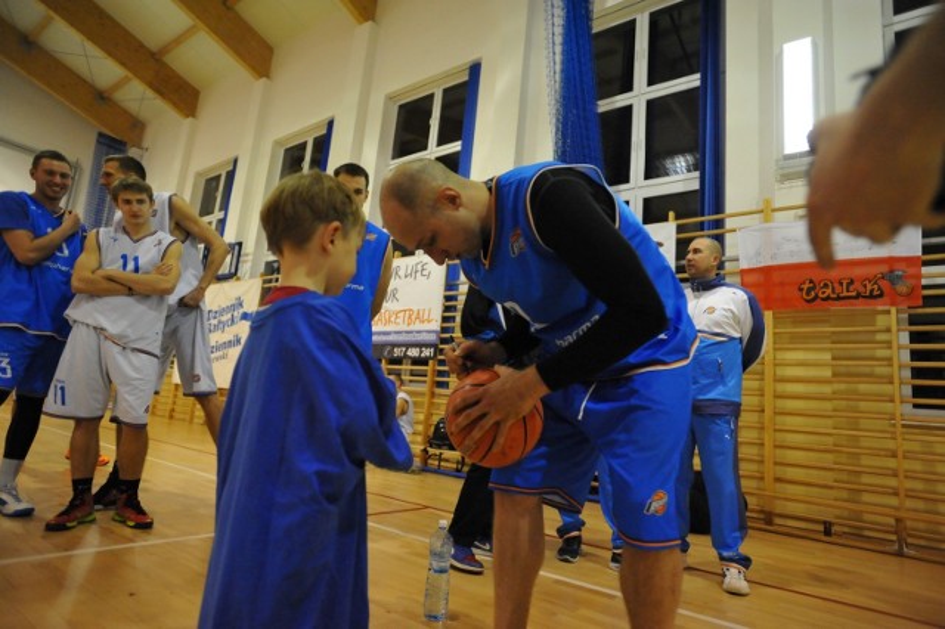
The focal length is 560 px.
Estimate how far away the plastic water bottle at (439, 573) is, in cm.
193.2
